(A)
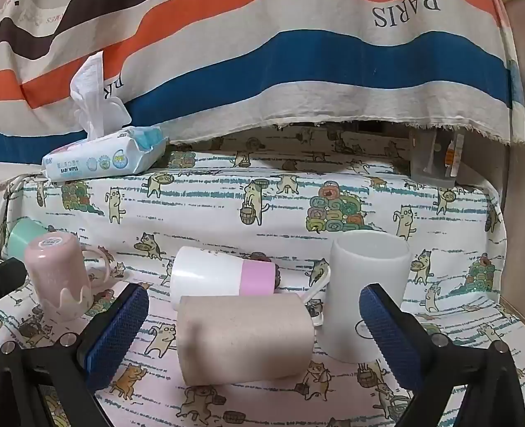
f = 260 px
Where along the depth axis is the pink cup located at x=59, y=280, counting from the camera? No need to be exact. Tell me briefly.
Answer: The pink cup located at x=59, y=280 sits about 0.21 meters away.
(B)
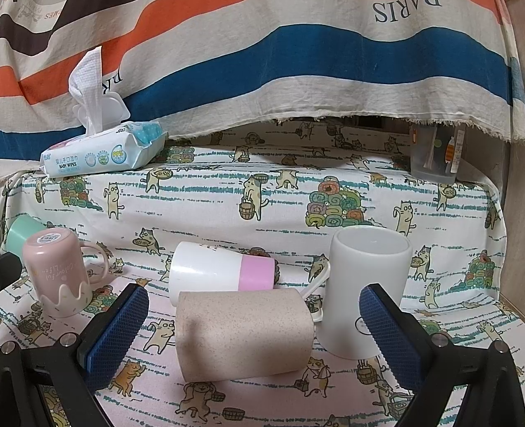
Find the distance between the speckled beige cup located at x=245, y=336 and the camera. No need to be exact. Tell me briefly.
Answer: It's 0.16 meters away.
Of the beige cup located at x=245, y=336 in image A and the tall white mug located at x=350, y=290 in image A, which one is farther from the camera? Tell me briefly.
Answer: The tall white mug sits farther back.
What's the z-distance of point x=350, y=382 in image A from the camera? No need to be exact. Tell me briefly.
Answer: Around 0.18 meters.
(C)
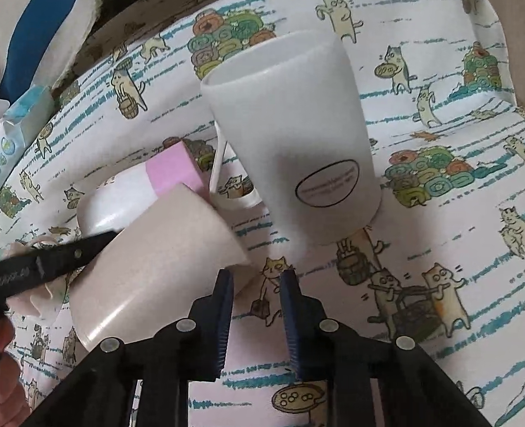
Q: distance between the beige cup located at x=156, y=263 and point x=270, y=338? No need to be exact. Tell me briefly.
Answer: I'd say 0.07 meters.
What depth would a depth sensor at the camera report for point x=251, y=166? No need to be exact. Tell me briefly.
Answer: Close to 0.13 meters.
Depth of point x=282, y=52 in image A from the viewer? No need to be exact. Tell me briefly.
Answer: About 0.24 meters.
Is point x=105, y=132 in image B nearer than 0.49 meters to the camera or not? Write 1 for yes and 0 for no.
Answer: 1
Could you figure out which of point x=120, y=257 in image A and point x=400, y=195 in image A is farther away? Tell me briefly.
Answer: Point x=120, y=257 in image A is further.
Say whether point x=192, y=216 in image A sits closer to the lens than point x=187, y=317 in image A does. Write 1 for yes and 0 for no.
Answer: 0
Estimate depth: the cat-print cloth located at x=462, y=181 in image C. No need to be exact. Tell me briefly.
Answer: Approximately 0.14 meters.
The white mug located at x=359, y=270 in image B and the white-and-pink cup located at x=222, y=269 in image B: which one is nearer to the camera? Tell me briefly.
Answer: Pretty sure it's the white mug.
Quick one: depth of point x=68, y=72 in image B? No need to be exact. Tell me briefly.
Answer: Around 0.30 meters.
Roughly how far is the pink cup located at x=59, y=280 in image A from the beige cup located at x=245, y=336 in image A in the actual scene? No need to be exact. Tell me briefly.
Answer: Best guess: 0.22 meters.
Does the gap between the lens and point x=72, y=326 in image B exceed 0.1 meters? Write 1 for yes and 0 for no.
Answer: 1
